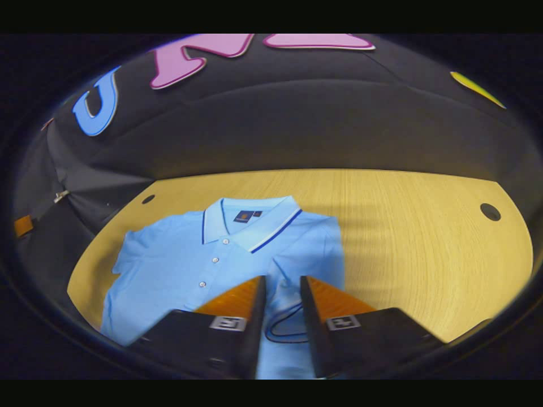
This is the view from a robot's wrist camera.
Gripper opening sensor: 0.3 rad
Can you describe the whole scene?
A wide-angle view looks over a light wood tabletop with a light blue polo shirt spread out on the left and middle. Two dark gripper jaws with orange parts reach in from the bottom. Behind the table is a dark backdrop with colorful letter-like shapes in pink and blue along the top.

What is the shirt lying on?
The shirt is lying on the light wooden tabletop.

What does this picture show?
A light blue collared shirt lies on a light wooden table, seen between the two jaws of a gripper.

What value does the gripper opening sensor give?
0.3 rad

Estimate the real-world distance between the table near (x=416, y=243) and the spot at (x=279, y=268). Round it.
approximately 8 inches

